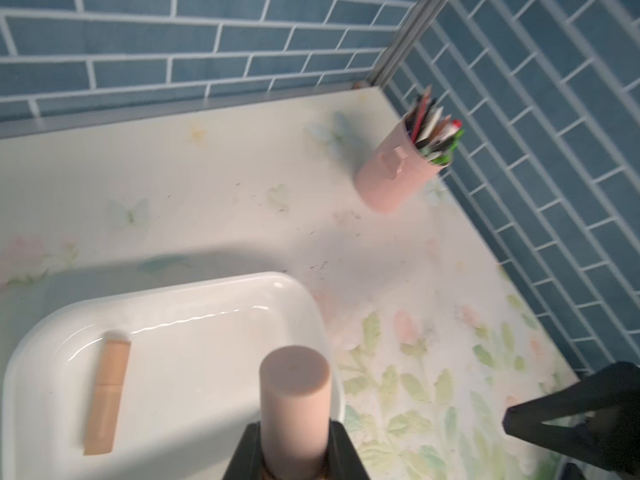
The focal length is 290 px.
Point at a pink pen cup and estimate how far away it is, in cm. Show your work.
Position in the image: (398, 171)
Opposite edges: (366, 204), (417, 149)
Span in the image = √((417 - 366)² + (204 - 149)²) = 75 px
Physical span ≈ 11.2 cm
Depth = focal length · physical span / span in the image = 290 · 11.2 / 75 = 43.3 cm
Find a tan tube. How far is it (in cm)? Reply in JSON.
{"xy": [102, 424], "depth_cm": 23.5}
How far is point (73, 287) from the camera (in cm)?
27.6
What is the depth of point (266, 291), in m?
0.325
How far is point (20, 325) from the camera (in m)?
0.249
